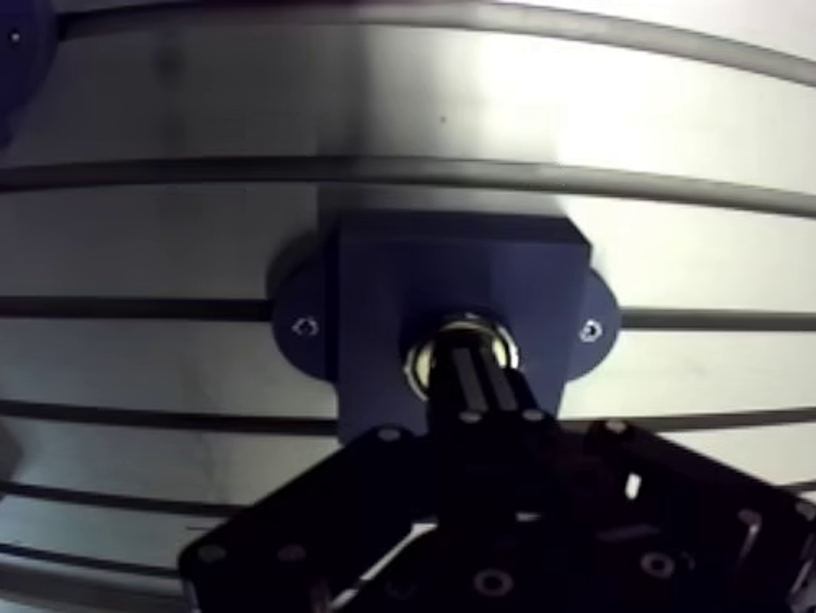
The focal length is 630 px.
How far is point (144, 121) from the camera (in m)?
0.181
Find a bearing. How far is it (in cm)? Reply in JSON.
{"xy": [504, 339], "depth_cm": 18.1}
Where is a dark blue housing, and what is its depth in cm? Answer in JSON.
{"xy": [375, 277], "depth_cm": 17.9}
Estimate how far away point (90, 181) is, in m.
0.193
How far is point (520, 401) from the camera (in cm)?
14.8
